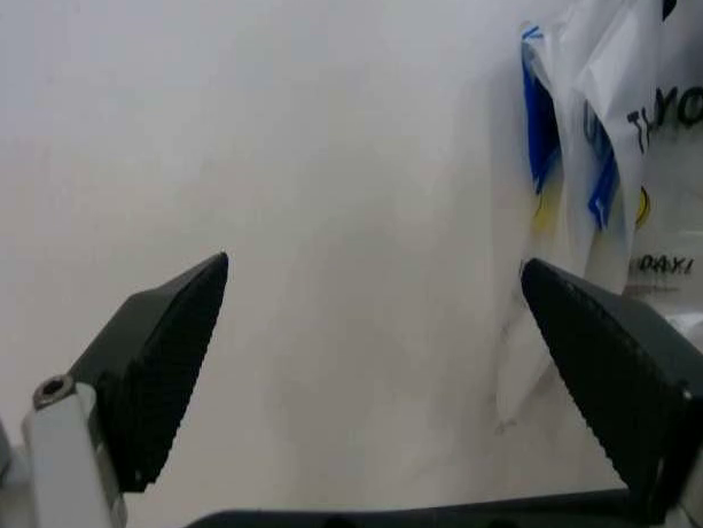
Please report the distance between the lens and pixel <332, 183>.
426 mm
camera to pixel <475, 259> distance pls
459 mm
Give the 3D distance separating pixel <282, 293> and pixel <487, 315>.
258 mm
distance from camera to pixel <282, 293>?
446 mm
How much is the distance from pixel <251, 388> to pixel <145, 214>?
200 mm
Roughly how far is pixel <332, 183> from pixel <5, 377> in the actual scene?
433 mm
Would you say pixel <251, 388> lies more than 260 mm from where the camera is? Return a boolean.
true
